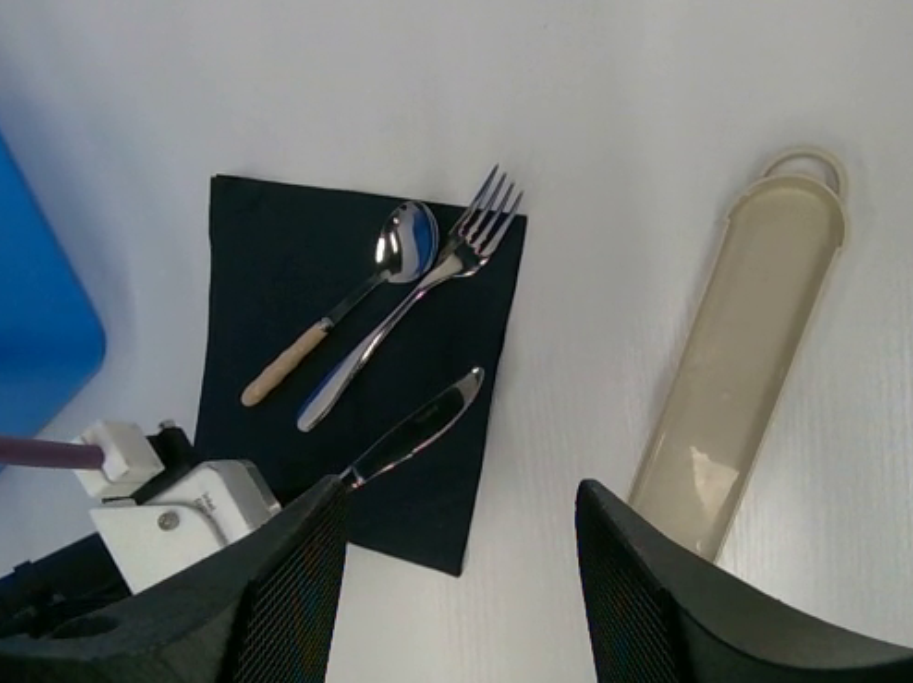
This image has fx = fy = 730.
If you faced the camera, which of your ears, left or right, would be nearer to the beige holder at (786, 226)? Left.
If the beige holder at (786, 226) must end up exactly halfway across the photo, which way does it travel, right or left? Left.
